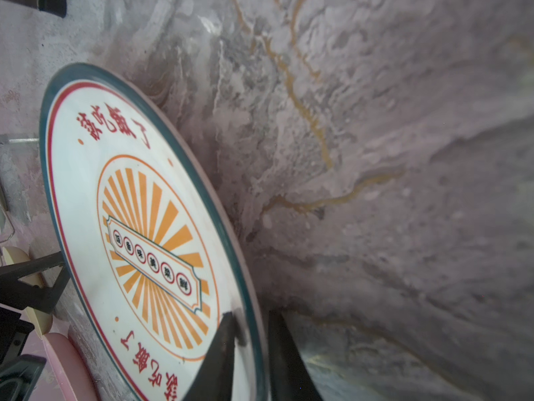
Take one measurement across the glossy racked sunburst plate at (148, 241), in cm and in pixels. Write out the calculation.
Physical size ≈ 12.1 cm
Opposite edges: (76, 64), (198, 369)
Size in the image = √((198 - 76)² + (369 - 64)²) = 328 px
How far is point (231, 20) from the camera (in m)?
0.07
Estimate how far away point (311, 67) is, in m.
0.06
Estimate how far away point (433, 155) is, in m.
0.05
